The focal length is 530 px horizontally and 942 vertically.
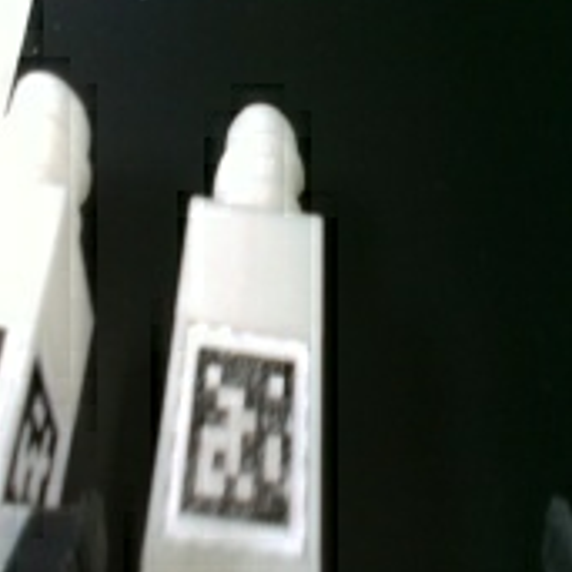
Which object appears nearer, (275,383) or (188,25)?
(275,383)

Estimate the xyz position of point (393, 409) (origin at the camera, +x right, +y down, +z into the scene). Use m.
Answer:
(0.028, 0.018, 0.139)

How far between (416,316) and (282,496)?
0.07 metres

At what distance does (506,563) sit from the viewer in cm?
12.7

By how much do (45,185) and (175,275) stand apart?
3.9 cm

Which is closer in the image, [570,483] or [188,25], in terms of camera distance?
[570,483]

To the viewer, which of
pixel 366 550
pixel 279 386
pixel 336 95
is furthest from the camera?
pixel 336 95

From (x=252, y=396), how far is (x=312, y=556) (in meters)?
0.02

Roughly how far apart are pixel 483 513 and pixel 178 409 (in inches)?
3.04

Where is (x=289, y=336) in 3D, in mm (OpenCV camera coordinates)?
(1, 6, 108)

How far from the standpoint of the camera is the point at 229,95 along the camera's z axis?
0.18 meters

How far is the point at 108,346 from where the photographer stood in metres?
0.14

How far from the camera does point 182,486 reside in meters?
0.10

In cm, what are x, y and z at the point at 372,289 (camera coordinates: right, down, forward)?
(2.5, 0.1, 15.3)

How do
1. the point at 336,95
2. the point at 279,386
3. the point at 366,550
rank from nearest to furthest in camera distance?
the point at 279,386 < the point at 366,550 < the point at 336,95

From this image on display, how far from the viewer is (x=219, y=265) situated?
113 mm

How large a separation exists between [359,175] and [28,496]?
10.6 centimetres

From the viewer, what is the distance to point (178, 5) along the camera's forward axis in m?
0.19

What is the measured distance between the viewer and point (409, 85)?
18.6cm

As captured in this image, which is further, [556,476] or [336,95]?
[336,95]

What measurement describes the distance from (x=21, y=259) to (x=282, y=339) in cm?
5.5

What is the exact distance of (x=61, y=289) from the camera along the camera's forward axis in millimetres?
116

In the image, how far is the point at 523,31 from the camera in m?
0.20
